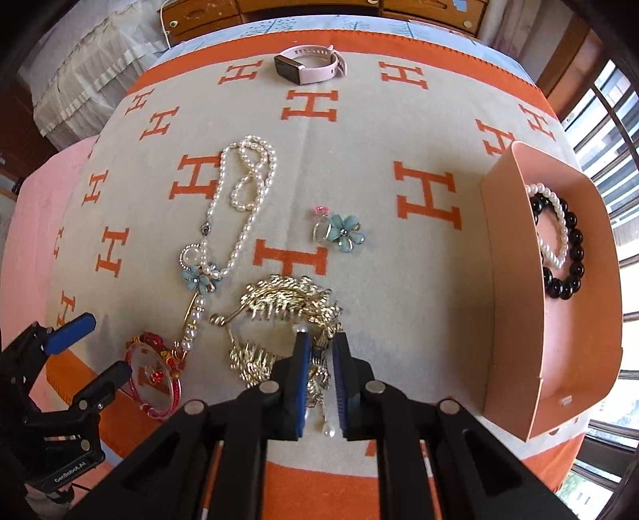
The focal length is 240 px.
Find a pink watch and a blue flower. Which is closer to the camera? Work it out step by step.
Pink watch: at (302, 75), depth ≈ 16.3 cm
Blue flower: at (344, 230), depth ≈ 13.4 cm
Depths: 13.4 < 16.3
Answer: blue flower
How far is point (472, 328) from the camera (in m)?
0.128
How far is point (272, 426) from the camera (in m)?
0.066
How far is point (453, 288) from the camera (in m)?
0.134
